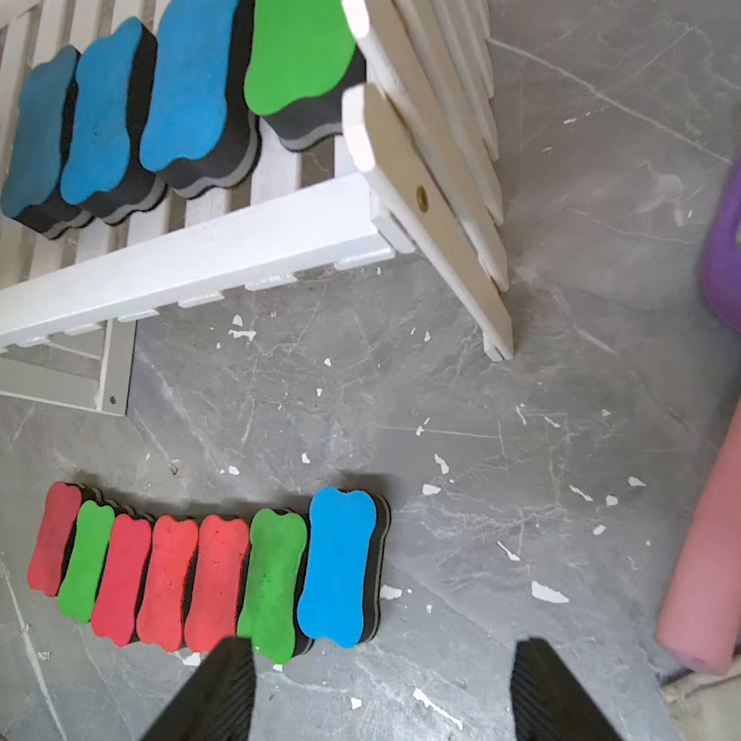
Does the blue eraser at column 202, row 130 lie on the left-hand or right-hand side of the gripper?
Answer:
left
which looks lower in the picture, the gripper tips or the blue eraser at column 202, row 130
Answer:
The gripper tips.
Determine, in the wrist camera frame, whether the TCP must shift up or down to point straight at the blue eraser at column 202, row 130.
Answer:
up
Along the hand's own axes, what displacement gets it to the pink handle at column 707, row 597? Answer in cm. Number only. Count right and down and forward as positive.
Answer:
+12.4, +6.5, +7.3
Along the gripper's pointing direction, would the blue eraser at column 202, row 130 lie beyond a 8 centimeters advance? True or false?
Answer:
True.
